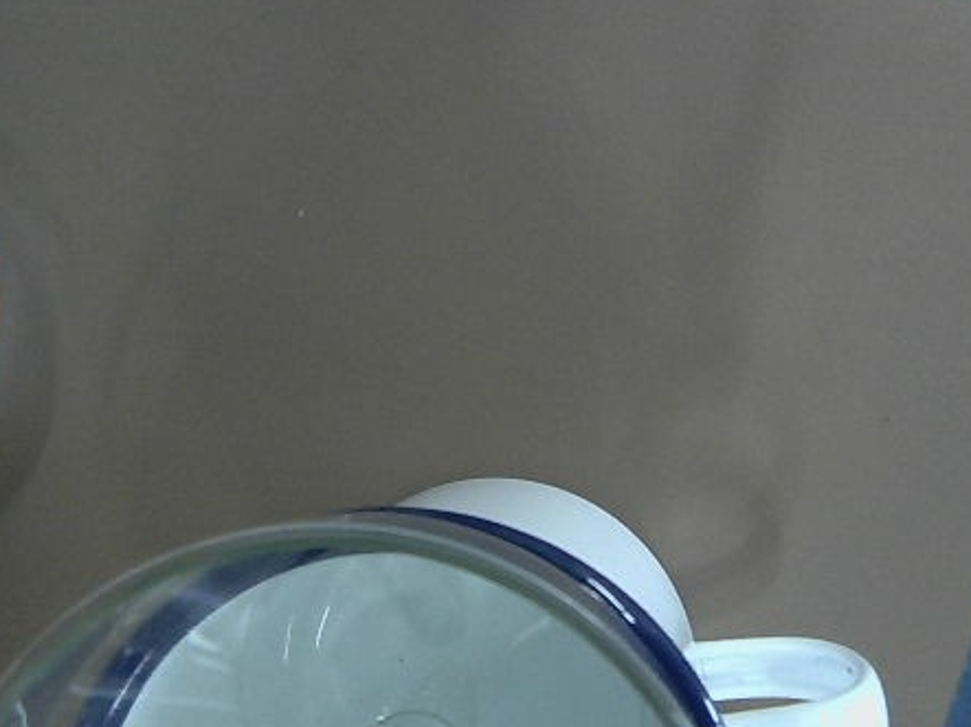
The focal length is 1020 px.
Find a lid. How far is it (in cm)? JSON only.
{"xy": [425, 622], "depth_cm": 19.8}
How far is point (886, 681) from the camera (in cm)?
25.3
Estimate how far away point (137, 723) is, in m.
0.19
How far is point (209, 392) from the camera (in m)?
0.26
